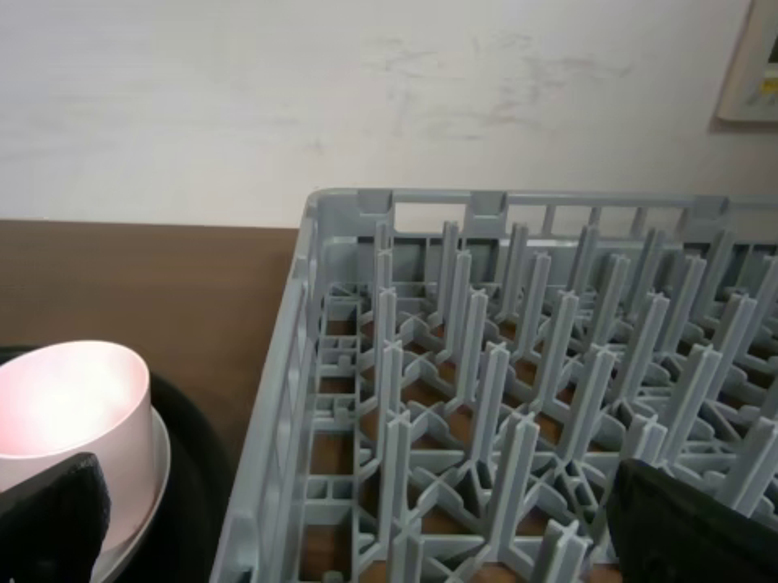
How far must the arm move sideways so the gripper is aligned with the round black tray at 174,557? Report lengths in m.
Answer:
left 0.090
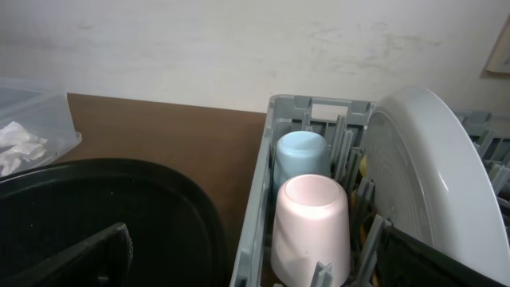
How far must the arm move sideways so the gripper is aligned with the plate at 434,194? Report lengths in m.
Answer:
right 0.083
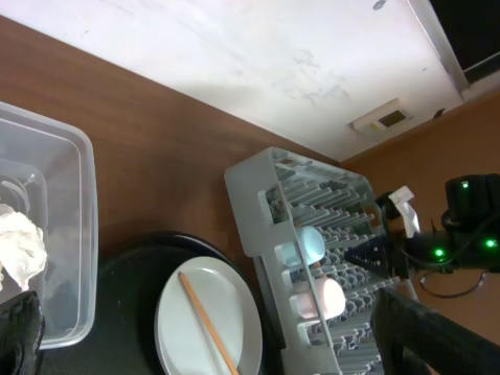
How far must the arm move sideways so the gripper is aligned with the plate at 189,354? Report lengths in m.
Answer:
left 0.024
